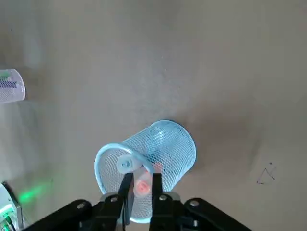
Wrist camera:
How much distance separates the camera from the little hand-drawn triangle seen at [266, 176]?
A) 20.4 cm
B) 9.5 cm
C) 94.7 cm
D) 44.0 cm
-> A
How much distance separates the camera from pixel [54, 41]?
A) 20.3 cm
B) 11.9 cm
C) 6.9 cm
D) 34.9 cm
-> D
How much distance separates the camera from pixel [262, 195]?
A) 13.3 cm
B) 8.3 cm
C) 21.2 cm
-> C
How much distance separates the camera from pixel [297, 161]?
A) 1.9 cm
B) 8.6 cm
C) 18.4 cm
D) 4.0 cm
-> C
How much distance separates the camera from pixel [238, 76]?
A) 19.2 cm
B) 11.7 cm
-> A
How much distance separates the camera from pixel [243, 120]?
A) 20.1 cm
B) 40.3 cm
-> A
